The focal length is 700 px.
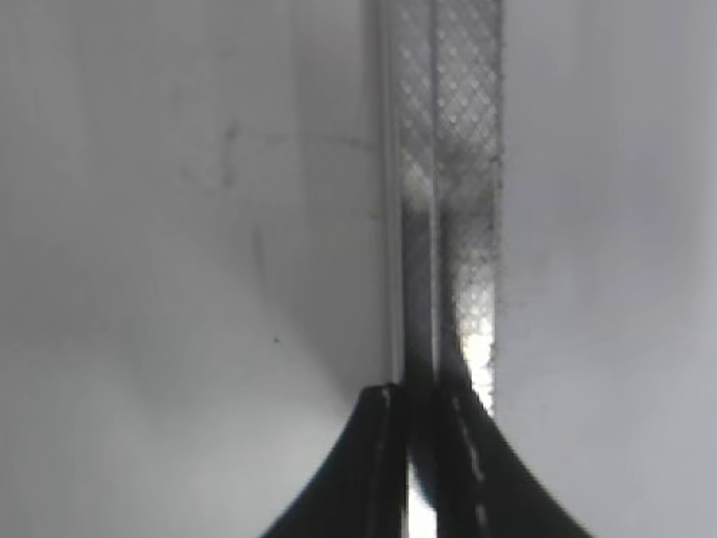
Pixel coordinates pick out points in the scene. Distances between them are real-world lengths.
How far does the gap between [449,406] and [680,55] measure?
6.7 cm

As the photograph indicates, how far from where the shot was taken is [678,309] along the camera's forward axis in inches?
4.64

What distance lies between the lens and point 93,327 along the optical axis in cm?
11.6

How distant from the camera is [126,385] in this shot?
0.119m

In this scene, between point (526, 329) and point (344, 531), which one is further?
point (526, 329)

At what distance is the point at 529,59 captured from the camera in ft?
0.340

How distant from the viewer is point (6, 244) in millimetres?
111

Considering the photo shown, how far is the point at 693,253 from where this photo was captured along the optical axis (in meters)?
0.115

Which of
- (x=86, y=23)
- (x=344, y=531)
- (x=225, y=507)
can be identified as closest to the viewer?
(x=344, y=531)

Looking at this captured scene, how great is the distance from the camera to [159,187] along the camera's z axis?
109 mm

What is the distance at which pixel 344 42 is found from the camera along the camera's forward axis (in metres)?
0.102

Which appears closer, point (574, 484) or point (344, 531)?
point (344, 531)

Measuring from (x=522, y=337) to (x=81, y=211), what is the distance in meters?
0.073

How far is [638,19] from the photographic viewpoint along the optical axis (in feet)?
0.357

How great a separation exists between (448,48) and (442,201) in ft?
0.075

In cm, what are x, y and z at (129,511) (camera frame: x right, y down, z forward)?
(-4.0, 4.3, 12.9)

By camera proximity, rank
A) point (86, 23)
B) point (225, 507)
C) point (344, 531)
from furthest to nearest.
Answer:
1. point (225, 507)
2. point (86, 23)
3. point (344, 531)

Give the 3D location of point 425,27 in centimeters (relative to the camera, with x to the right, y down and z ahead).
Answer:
(1.0, -3.5, 10.1)

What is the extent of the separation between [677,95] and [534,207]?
0.028 metres

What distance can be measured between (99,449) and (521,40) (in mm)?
95

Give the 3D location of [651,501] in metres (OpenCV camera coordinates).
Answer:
(0.054, 0.043, 0.129)

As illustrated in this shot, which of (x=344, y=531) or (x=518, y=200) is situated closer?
(x=344, y=531)
